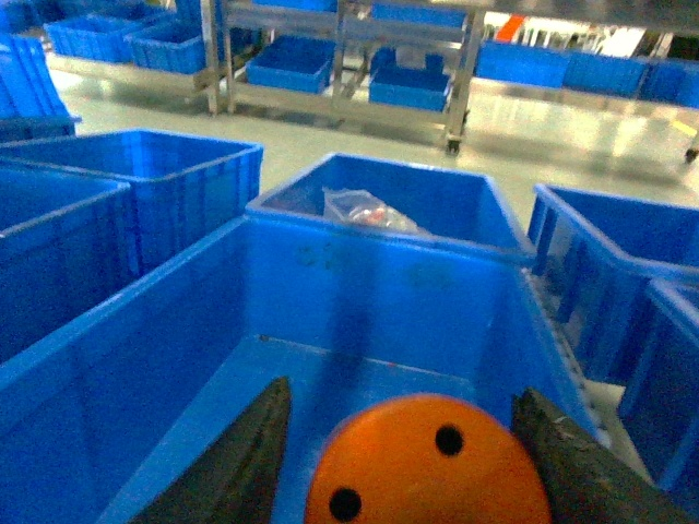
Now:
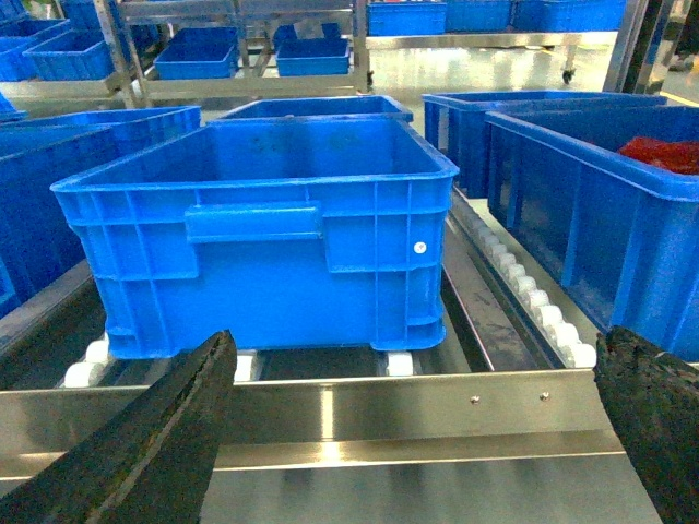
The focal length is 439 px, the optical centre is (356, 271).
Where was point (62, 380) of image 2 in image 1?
out of view
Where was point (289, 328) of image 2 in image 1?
out of view
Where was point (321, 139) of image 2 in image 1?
[396, 268]
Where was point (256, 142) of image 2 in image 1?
[305, 252]
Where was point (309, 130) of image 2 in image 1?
[382, 252]
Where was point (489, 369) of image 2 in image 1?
out of view
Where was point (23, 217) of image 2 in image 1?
out of view
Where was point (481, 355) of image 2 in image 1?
out of view
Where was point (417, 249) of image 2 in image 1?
out of view
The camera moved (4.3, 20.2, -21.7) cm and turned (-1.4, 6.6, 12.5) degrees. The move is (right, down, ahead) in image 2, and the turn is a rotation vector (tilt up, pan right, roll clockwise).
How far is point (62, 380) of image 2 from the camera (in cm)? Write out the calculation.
Same point in image 1: out of view, so can't triangulate
Depth ~ 41.8 cm
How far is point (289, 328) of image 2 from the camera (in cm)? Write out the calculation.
Same point in image 1: out of view, so can't triangulate
Depth ~ 37.8 cm
